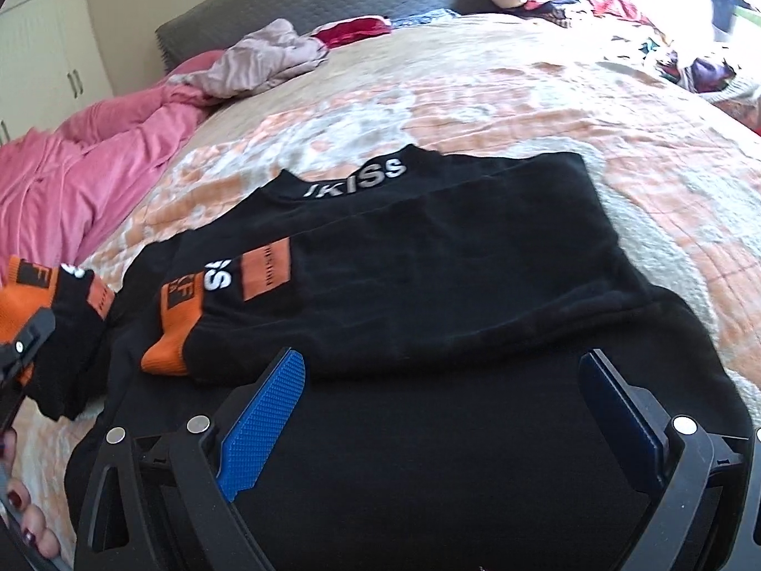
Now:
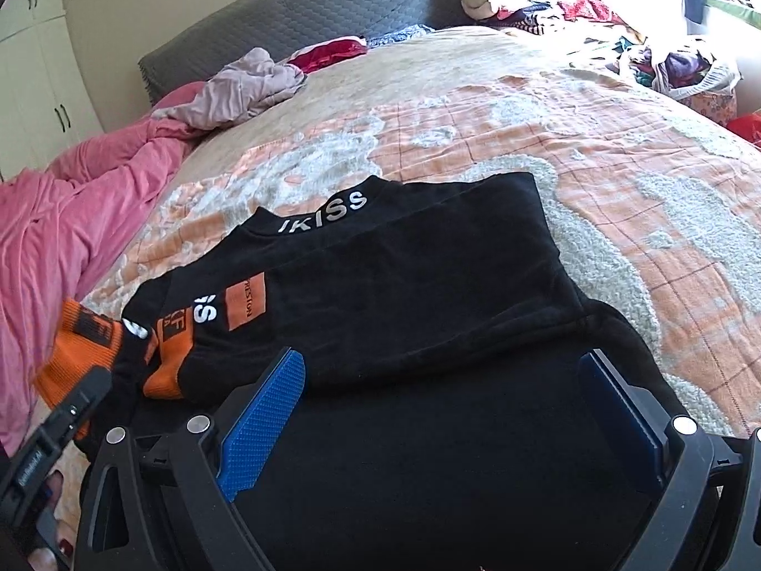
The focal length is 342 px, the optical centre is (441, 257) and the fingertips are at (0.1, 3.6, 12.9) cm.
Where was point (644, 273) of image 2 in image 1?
[699, 265]
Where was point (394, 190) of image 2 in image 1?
[435, 160]
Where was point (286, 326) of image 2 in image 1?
[314, 298]
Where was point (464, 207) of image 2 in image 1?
[515, 182]
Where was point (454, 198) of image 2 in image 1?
[504, 172]
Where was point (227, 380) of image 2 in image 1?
[241, 358]
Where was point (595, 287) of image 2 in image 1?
[653, 275]
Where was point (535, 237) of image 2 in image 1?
[595, 218]
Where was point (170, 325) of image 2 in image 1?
[176, 291]
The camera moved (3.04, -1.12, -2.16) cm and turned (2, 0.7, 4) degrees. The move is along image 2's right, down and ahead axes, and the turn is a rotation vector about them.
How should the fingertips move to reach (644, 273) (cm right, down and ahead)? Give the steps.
Same point in image 1: (699, 265)
Lens distortion: too large to triangulate
Estimated depth: about 20.0 cm
Right of the camera: about 13.6 cm
Down from the camera: about 1.1 cm
Offset = (right, down, depth) - fingertips = (13.6, 1.1, 20.0) - (0.1, 3.6, 12.9) = (13.5, -2.5, 7.1) cm
Between the fingers? no
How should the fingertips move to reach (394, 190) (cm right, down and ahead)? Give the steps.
Same point in image 1: (435, 160)
Lens distortion: small
Without the rotation = (435, 160) rotated by (-2, -0.7, -4) degrees = (425, 174)
Shift in x = 425 - 394 = 31 px
Pixels from centre = 425 - 441 = -16 px
Depth = (focal length * move right - pixels from centre * move ahead) / shift = (342 * 3.04 - (-16) * (-2.16)) / 31 = (1039.68 - 34.56) / 31 = 1005.12 / 31 = 32.4 cm
Right of the camera: about -4.6 cm
Down from the camera: about -6.6 cm
Offset = (right, down, depth) - fingertips = (-4.6, -6.6, 32.4) - (0.1, 3.6, 12.9) = (-4.7, -10.2, 19.5) cm
Between the fingers? no
